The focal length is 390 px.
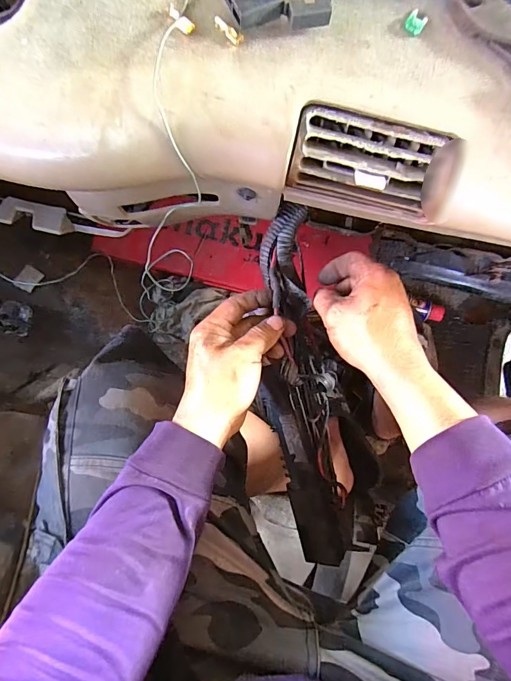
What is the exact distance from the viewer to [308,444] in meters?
0.42

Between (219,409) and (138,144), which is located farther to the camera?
(219,409)

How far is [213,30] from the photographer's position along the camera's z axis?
24.3cm

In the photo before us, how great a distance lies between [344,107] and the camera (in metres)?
0.25

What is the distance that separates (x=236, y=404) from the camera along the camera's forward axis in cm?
33.5

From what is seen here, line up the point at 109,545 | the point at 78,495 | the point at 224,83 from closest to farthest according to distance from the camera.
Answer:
1. the point at 224,83
2. the point at 109,545
3. the point at 78,495

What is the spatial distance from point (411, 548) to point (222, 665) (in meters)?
0.19

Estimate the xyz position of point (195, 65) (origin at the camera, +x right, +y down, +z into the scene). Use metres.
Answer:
(-0.036, -0.166, 0.241)

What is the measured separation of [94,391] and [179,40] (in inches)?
11.69

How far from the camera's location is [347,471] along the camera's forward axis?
684 millimetres

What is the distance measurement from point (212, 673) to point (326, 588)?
283 millimetres

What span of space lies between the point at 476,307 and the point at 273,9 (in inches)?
28.50

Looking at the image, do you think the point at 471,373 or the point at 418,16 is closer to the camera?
the point at 418,16

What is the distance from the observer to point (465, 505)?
0.27m

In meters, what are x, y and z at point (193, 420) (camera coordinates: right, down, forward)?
(-0.052, 0.068, 0.327)

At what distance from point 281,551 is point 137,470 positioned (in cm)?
34.8

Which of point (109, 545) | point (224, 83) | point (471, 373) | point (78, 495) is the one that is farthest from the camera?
point (471, 373)

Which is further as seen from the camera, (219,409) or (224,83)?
(219,409)

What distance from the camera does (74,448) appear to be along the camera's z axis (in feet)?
1.21

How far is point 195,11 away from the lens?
0.24 metres

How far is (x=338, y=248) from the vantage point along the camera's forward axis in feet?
2.33

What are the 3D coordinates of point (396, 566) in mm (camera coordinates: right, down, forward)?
(134, 214, 364)
